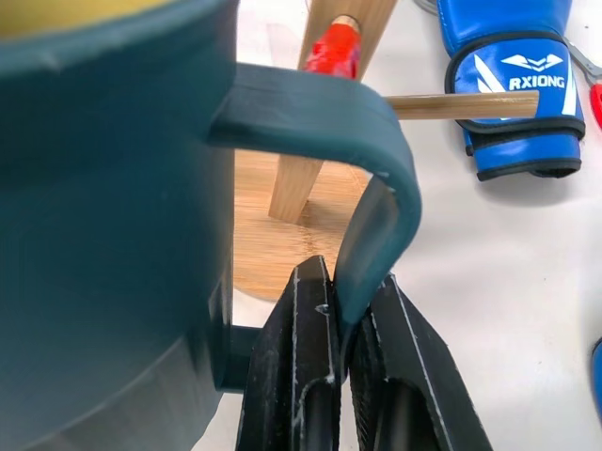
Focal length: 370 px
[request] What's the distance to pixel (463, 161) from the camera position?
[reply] 267 millimetres
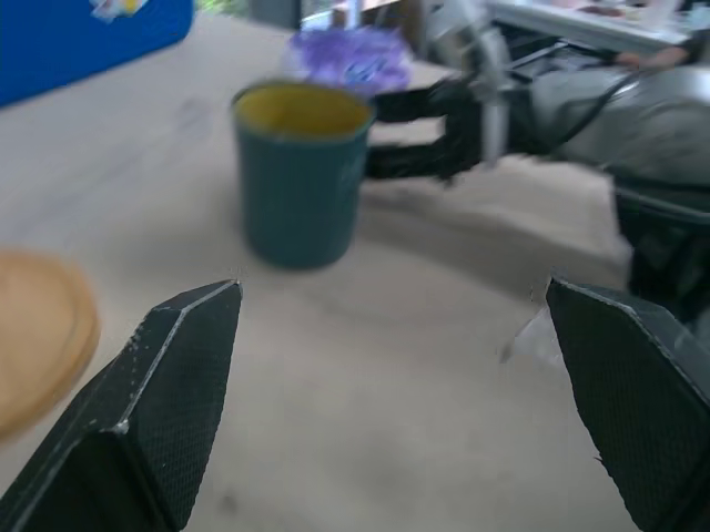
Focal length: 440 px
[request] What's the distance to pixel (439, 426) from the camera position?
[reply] 203 millimetres
